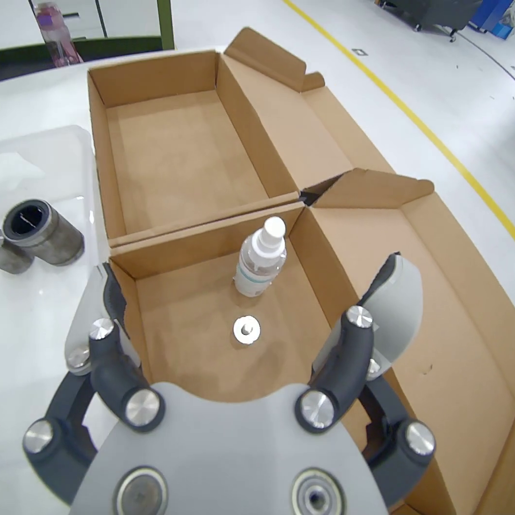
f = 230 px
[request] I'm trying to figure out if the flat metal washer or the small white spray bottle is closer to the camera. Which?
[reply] small white spray bottle
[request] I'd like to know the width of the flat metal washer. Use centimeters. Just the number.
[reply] 3.2
